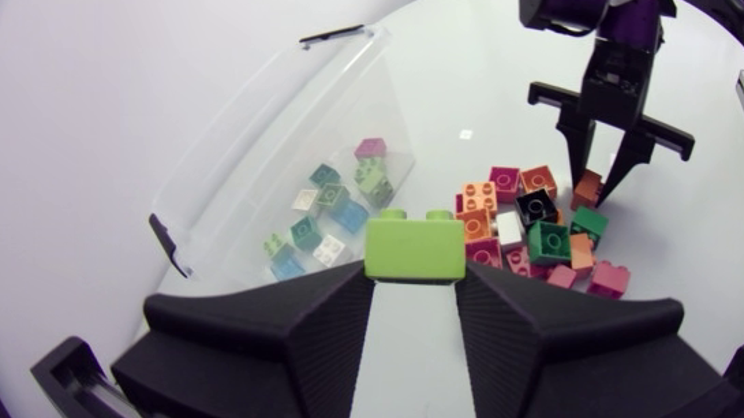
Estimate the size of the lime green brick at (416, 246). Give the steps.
Physical span ≈ 3.0 cm
Opposite edges: (365, 245), (464, 248)
Apparent span = √((464 - 365)² + (248 - 245)²) = 99 px
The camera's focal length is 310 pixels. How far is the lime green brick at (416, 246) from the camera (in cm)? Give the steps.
Depth = focal length × physical span / apparent span = 310 × 3.0 / 99 = 9.4 cm
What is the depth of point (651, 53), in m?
0.16
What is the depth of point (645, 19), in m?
0.15
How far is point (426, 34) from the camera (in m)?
0.63
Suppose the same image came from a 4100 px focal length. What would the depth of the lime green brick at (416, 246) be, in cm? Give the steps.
Depth = focal length × physical span / apparent span = 4100 × 3.0 / 99 = 124.2 cm
